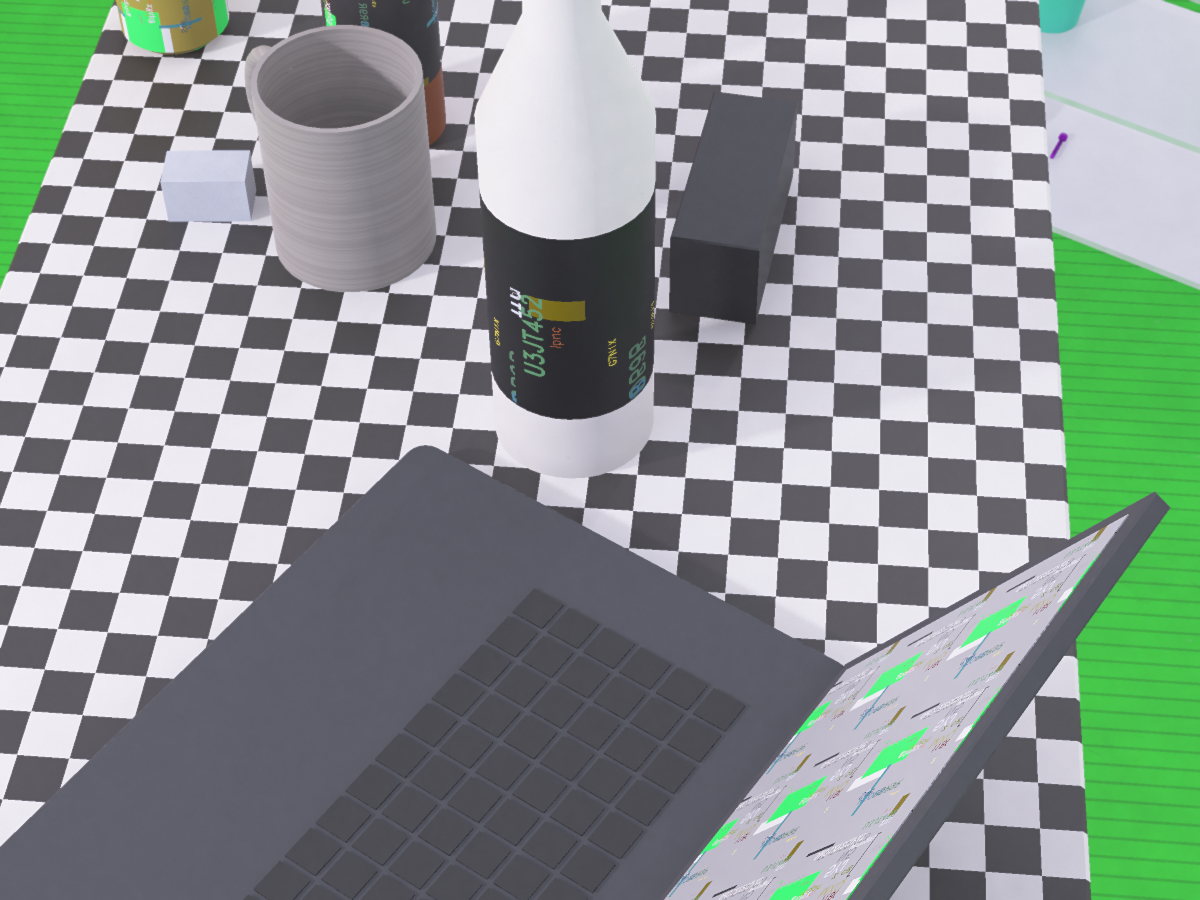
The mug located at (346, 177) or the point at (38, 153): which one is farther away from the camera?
Looks like the point at (38, 153).
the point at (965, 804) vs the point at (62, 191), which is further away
It would be the point at (62, 191).
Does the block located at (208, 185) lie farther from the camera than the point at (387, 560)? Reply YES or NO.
YES
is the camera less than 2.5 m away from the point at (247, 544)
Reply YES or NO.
YES
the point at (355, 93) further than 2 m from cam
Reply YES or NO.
NO
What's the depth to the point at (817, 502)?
Estimated at 1.058 m.
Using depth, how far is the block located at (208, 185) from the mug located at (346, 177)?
I'd say 0.109 m.
